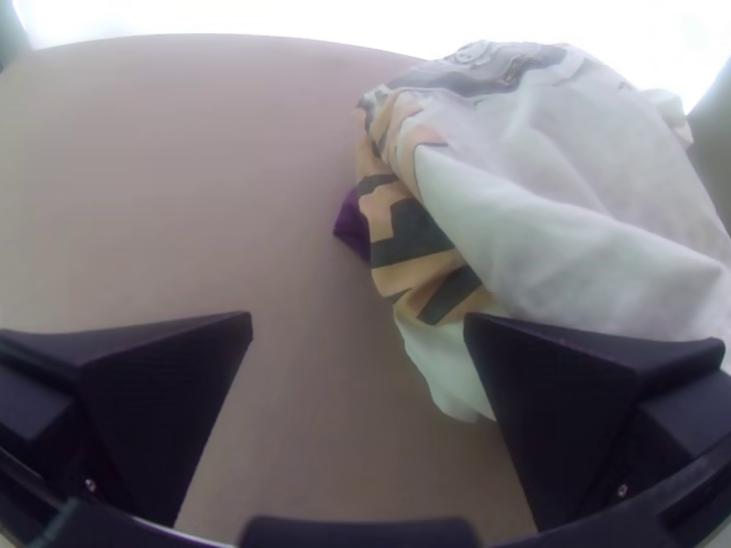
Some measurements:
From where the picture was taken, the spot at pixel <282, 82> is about 0.318 m away.
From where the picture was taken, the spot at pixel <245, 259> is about 0.246 m away.
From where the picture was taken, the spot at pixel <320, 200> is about 0.267 m away.
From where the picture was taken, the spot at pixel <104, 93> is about 0.313 m away.
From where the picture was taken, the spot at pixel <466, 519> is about 0.186 m away.
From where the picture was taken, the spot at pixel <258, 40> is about 0.350 m away.
